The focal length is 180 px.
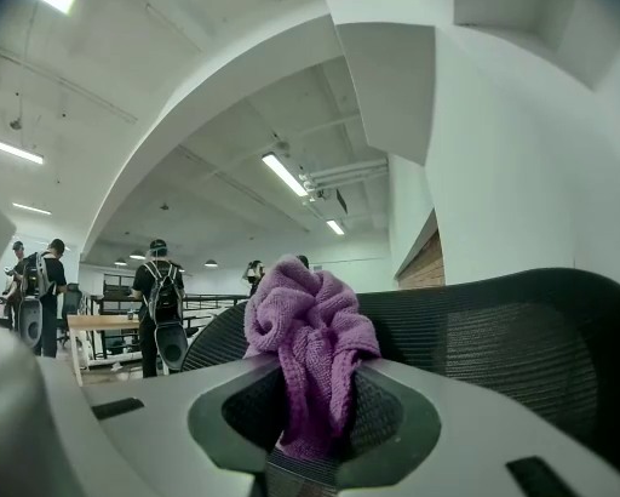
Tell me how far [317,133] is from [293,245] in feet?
11.679

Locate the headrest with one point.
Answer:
(517, 360)

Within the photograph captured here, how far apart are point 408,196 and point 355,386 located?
140.9cm

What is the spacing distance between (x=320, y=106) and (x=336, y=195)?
170.4 centimetres

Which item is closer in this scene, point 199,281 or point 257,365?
point 257,365

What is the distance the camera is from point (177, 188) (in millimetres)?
3480

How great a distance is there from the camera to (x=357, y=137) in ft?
7.703

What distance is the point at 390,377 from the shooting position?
0.222ft

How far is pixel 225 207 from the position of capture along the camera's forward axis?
4385 millimetres

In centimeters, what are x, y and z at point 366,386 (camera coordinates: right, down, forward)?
(2.7, 6.6, 7.1)

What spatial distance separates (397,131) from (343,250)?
485.8 cm

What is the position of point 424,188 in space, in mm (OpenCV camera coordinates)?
(541, -297, 772)

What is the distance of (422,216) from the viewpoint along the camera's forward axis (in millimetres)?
892

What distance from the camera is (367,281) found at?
4.946m

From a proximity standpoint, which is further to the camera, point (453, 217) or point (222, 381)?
point (453, 217)

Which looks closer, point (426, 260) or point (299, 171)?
point (426, 260)

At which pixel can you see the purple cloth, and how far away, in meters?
(309, 348), 0.093 meters

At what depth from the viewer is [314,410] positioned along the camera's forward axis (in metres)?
0.080

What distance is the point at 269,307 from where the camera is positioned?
10.0 centimetres
